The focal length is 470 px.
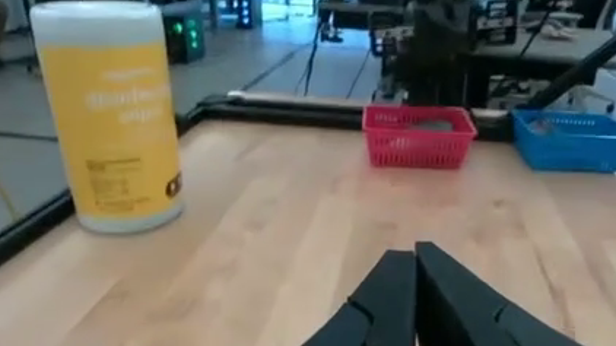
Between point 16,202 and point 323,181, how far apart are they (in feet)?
7.465

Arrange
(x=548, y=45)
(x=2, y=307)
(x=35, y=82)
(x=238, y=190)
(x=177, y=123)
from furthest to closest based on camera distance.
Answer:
(x=35, y=82), (x=548, y=45), (x=177, y=123), (x=238, y=190), (x=2, y=307)

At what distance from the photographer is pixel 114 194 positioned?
48.1 cm

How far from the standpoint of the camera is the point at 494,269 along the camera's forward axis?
428 mm

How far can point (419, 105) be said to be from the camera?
2.397 ft

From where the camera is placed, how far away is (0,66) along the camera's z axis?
15.355 feet

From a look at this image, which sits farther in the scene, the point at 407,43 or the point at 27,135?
the point at 27,135

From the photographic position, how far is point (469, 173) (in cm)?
62.2

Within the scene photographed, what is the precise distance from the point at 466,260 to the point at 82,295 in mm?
340

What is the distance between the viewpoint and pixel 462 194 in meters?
0.565

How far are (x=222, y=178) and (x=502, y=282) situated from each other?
361 millimetres

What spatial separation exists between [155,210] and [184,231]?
3.5 centimetres

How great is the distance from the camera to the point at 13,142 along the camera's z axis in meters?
3.118

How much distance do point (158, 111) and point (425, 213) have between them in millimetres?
298

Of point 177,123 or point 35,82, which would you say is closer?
point 177,123

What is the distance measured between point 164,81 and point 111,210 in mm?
137

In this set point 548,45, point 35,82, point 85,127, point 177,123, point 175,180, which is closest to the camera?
point 85,127

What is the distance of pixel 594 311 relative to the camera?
1.209 feet

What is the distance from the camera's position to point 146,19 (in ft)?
1.451

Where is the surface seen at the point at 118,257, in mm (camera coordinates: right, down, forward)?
(-174, 79, 463)

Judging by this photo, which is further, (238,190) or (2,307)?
(238,190)

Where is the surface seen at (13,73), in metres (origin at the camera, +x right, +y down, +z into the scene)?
(-2.597, -0.885, 4.534)

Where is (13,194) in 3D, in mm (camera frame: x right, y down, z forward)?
(-1424, 107, 2483)
